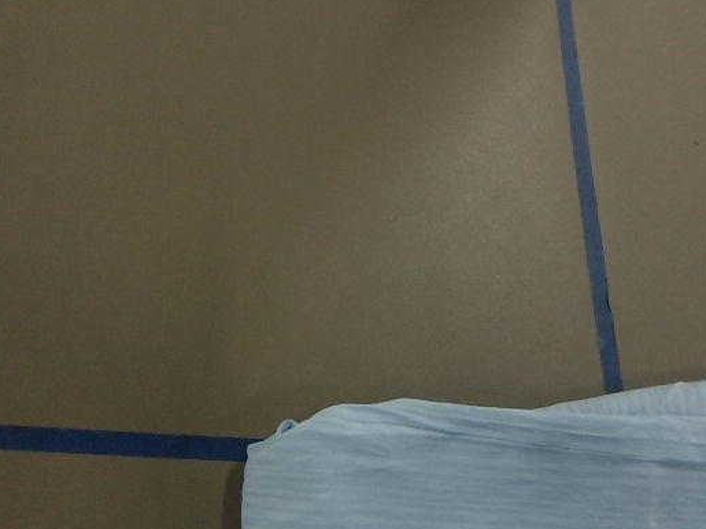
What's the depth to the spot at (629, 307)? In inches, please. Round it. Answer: roughly 13 in
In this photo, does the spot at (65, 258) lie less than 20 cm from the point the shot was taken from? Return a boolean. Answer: false
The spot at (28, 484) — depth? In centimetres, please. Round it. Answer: roughly 26 cm
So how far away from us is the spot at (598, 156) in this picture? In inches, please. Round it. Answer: roughly 14 in
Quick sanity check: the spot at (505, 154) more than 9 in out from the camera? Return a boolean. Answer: true
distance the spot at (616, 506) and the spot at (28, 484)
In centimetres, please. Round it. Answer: roughly 26 cm
